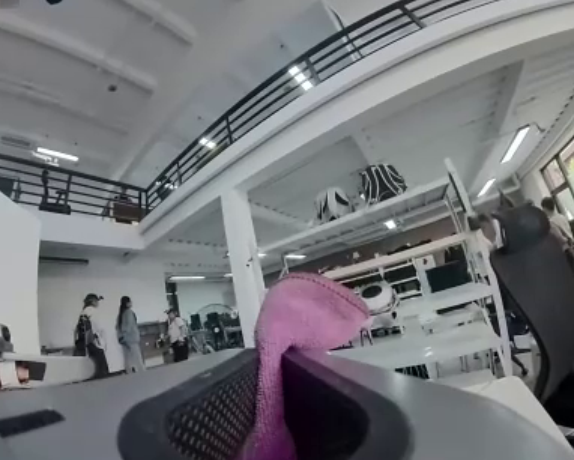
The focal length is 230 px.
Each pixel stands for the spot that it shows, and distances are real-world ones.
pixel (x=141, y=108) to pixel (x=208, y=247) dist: 3.95 meters.
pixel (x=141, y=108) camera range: 4.72 meters.
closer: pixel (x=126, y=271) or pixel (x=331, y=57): Pixel (x=331, y=57).
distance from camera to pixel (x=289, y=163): 2.30 meters.
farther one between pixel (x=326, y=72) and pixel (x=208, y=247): Pixel (x=208, y=247).
